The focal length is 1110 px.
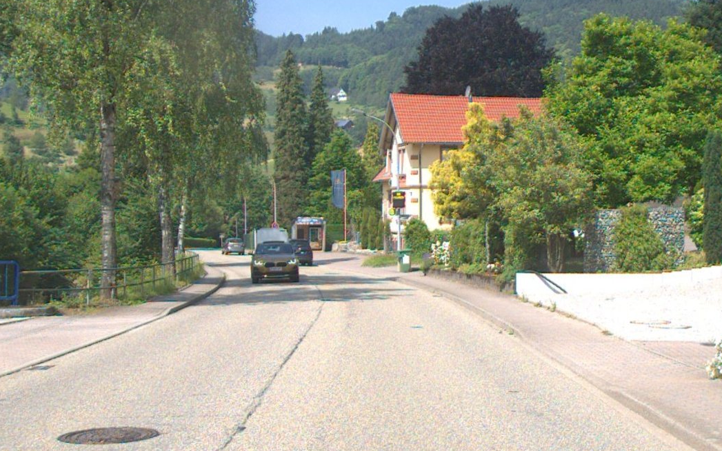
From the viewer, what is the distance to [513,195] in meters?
29.5

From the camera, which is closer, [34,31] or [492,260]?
[34,31]

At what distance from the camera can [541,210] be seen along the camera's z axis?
29821mm

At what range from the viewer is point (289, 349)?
53.0 feet

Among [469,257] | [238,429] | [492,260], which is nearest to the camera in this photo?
[238,429]

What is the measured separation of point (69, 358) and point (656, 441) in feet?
31.5

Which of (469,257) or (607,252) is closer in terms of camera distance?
(607,252)

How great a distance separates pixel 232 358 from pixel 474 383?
4115mm

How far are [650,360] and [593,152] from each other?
77.6ft

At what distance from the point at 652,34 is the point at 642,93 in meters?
2.17

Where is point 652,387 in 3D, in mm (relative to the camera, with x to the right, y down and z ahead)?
(3002, 1584, 11321)

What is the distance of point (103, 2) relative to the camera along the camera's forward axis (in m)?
26.4

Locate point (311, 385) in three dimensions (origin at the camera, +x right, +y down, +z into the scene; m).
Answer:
(-0.54, 1.66, 12.21)

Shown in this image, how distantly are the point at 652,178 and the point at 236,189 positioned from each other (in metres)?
35.6

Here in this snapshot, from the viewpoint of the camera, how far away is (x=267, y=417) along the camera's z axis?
9.93 m

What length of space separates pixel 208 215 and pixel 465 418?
60522mm

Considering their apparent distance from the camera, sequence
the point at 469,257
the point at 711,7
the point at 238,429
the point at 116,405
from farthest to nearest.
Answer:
the point at 711,7
the point at 469,257
the point at 116,405
the point at 238,429

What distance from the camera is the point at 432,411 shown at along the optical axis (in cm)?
1037

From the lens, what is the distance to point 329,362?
48.1 ft

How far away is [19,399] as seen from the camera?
11688 millimetres

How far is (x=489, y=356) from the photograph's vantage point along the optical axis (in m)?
15.5

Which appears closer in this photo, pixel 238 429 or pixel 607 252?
pixel 238 429

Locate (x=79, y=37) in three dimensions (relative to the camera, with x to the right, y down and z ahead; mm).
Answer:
(-6428, -4088, 25835)
